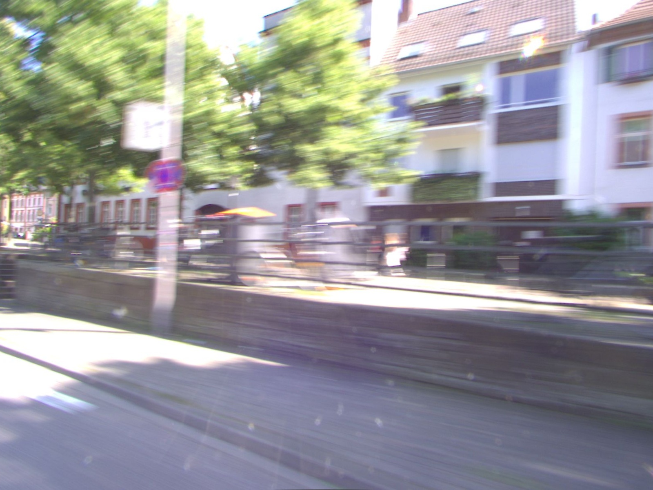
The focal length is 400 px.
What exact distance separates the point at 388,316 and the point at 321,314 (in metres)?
0.96

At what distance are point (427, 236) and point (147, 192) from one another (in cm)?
2174

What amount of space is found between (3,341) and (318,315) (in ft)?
16.7

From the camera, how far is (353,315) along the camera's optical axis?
4924mm

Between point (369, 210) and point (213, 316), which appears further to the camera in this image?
point (369, 210)

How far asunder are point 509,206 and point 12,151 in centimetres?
1999

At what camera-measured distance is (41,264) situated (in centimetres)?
1028

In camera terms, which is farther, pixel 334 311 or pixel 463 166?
pixel 463 166

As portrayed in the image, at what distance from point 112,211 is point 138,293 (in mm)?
28908

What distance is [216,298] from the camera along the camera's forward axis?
21.0ft

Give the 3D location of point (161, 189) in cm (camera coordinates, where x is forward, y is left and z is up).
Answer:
(690, 285, 92)

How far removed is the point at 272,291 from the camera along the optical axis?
6196 millimetres

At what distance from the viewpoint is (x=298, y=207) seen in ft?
76.0

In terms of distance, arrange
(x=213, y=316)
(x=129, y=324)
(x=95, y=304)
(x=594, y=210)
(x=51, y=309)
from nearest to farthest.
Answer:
(x=213, y=316) → (x=129, y=324) → (x=95, y=304) → (x=51, y=309) → (x=594, y=210)

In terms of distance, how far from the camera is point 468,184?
670 inches

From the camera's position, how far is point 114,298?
26.8ft

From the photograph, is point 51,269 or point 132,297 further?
point 51,269

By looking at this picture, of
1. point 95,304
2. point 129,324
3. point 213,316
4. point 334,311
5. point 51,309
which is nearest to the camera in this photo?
point 334,311

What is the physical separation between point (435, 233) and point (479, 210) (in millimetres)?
2169

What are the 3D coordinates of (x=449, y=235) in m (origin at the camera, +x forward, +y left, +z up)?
(21.75, -6.64, 0.49)

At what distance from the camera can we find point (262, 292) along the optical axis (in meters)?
5.93

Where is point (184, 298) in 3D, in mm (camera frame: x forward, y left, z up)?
(6894, 2468, -886)

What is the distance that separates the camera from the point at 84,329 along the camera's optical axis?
7040mm
